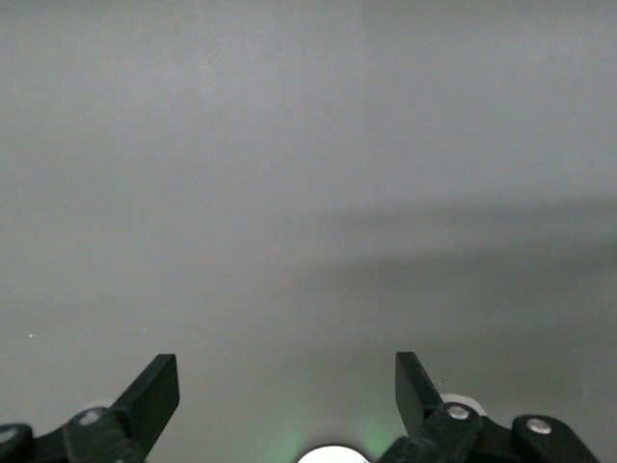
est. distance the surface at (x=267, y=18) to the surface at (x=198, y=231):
30.9 centimetres.
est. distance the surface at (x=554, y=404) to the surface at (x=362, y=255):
44.6 centimetres.
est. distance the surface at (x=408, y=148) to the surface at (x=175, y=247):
37.3 centimetres.
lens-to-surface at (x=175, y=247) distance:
56.6 centimetres.
